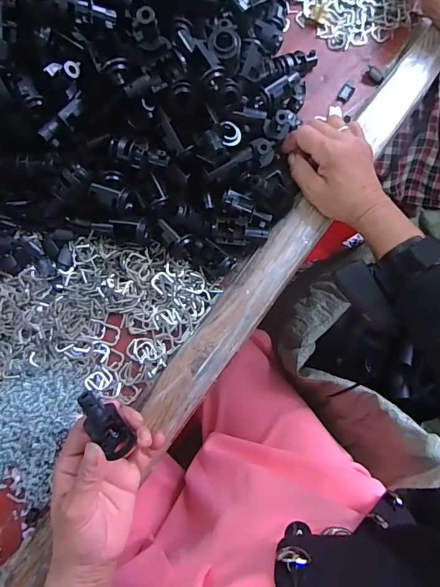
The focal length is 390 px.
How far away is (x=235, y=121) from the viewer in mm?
366

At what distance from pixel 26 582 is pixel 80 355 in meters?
0.185

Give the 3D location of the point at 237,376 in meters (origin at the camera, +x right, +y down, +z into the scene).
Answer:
(0.021, 0.103, 0.481)

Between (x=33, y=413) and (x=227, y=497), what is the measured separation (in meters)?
0.207

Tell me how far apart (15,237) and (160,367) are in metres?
0.180

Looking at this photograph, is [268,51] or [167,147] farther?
[268,51]

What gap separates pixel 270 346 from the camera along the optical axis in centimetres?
54.9

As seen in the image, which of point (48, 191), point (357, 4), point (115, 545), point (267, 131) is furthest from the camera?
point (357, 4)

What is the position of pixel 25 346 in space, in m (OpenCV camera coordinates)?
(-0.176, 0.047, 0.351)

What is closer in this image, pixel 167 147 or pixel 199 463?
pixel 167 147

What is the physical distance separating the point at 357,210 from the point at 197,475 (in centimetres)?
33.9

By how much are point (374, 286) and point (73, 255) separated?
0.931ft

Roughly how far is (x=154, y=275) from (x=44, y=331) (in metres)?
0.111

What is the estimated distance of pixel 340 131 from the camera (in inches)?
14.81

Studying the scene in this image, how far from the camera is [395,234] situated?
0.349 metres

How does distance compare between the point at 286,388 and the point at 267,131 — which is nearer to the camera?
the point at 267,131

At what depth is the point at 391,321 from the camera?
36.1 cm

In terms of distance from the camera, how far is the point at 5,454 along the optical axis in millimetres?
334

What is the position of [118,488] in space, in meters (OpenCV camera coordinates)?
(-0.082, 0.157, 0.314)

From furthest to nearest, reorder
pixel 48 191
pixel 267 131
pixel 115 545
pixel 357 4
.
pixel 357 4
pixel 267 131
pixel 48 191
pixel 115 545

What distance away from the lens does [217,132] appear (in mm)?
332

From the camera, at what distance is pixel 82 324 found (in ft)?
1.176

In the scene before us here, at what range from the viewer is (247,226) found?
0.377 meters
